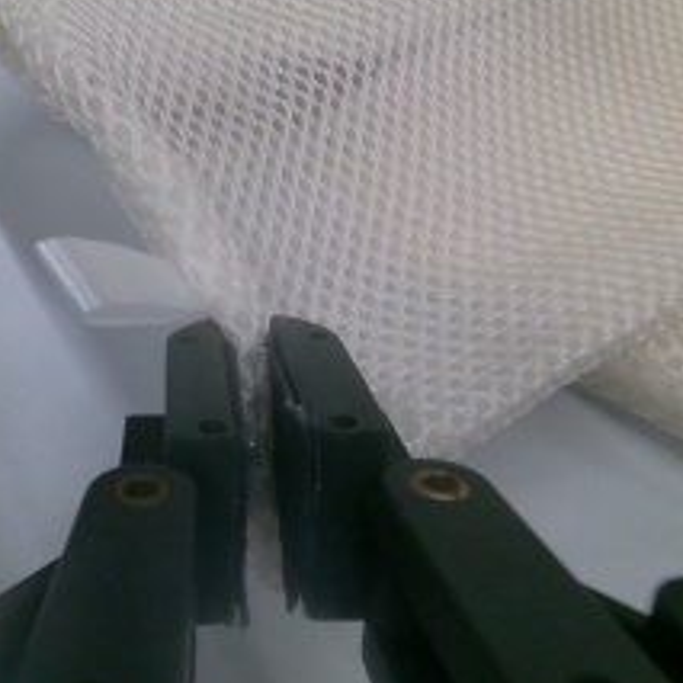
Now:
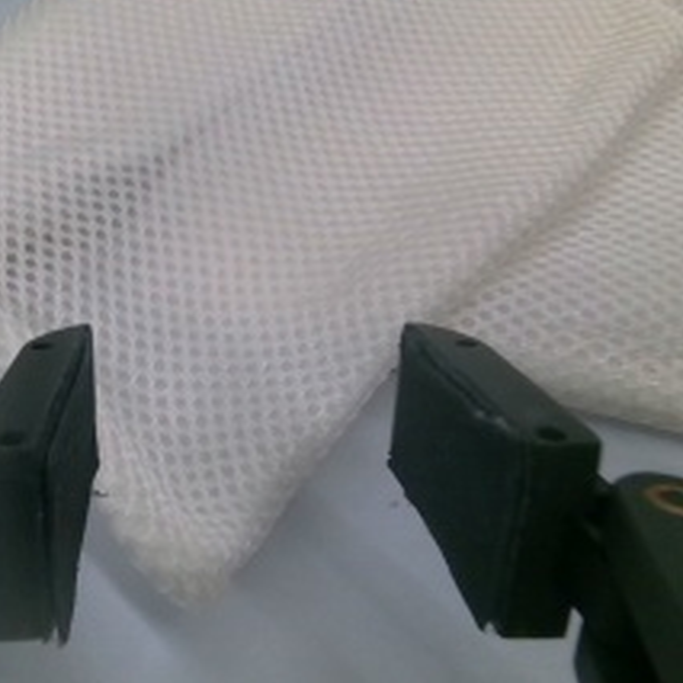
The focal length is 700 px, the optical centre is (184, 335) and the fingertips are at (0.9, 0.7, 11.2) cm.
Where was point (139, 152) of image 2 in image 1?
[339, 49]
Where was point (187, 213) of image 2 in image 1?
[376, 135]
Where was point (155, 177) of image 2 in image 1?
[350, 83]
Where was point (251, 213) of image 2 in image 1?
[446, 159]
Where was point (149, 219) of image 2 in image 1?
[332, 127]
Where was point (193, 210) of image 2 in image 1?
[384, 134]
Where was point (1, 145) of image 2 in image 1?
out of view
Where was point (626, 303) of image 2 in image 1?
out of view
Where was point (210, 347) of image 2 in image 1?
[387, 281]
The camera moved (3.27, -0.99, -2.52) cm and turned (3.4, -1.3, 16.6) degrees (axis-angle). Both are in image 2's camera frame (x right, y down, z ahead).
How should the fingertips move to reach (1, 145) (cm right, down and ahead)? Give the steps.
Same point in image 1: out of view, so can't triangulate
Depth ≈ 17.3 cm
Right of the camera = (x - centre x) × depth / focal length = (1 - 184) × 17.3 / 700 = -4.5 cm
Down from the camera = (y - centre y) × depth / focal length = (145 - 335) × 17.3 / 700 = -4.7 cm
Offset = (right, down, depth) - fingertips = (-4.5, -4.7, 17.3) - (0.9, 0.7, 11.2) = (-5.4, -5.4, 6.1) cm
Between the fingers? no
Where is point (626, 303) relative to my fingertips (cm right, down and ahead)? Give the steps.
Same point in image 1: out of view, so can't triangulate
Depth ≈ 15.3 cm
Right of the camera = (x - centre x) × depth / focal length = (626 - 184) × 15.3 / 700 = 9.7 cm
Down from the camera = (y - centre y) × depth / focal length = (303 - 335) × 15.3 / 700 = -0.7 cm
Offset = (right, down, depth) - fingertips = (9.7, -0.7, 15.3) - (0.9, 0.7, 11.2) = (8.8, -1.4, 4.1) cm
Between the fingers? no
